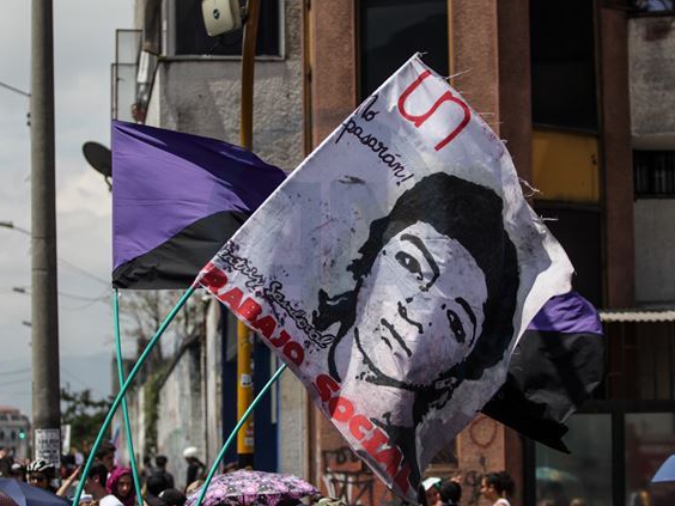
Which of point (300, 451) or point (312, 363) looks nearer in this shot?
point (312, 363)

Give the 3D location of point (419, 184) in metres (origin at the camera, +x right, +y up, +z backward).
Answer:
(0.42, 0.35, -8.44)

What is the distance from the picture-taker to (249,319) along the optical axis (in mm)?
8186

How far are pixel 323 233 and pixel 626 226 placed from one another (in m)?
13.5

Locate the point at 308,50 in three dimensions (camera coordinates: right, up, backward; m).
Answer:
(-0.38, 2.60, -21.30)

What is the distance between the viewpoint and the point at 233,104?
21.4m

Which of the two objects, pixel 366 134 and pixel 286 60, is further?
pixel 286 60

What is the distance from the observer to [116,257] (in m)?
9.83

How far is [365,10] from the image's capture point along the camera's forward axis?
20677 mm

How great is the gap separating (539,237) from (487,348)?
65 cm

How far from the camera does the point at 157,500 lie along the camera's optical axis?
1223 centimetres

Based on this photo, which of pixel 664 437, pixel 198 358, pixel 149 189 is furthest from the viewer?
pixel 198 358

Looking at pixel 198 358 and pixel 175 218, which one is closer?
pixel 175 218

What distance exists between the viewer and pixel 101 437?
34.2 ft

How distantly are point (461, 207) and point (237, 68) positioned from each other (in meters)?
13.4

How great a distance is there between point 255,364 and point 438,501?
303 inches

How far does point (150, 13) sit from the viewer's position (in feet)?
80.2

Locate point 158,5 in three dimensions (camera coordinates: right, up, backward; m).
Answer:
(-2.49, 3.45, -23.04)

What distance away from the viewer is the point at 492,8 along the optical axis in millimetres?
20188

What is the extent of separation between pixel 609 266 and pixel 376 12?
438cm

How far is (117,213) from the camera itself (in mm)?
9880

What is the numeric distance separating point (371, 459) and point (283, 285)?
1.02 meters

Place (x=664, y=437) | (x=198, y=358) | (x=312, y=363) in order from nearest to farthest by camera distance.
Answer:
(x=312, y=363) → (x=664, y=437) → (x=198, y=358)
